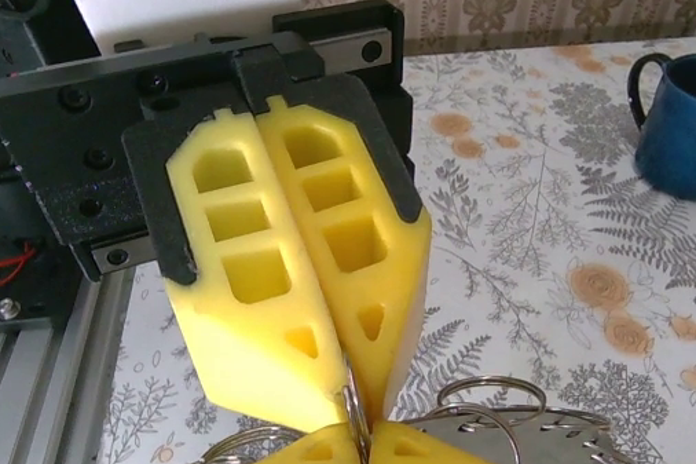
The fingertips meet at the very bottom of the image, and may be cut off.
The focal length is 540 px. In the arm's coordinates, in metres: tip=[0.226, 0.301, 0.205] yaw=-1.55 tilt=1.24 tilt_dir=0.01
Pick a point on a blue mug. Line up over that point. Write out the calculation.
Blue mug: at (680, 138)
Where the gripper would land: (362, 452)
Gap right in the image ≈ 0.247 m
Gap up in the image ≈ 0.298 m
Image right, in the arm's axes = (cos(yaw), sin(yaw)) = (cos(-1.55), sin(-1.55)) = (0.021, -1.000)
Image up, in the arm's axes = (-sin(yaw), cos(yaw)) = (1.000, 0.021)
Move = gap right × image right + gap up × image up = 0.247 × (0.021, -1.000) + 0.298 × (1.000, 0.021) = (0.303, -0.241) m
Goal = tip + move = (0.226, 0.301) + (0.303, -0.241) = (0.529, 0.060) m
Distance to move = √(0.303² + (-0.241)²) = 0.387 m
Lined up to begin with (within 0.02 m)? 0.387 ≥ 0.02, so no
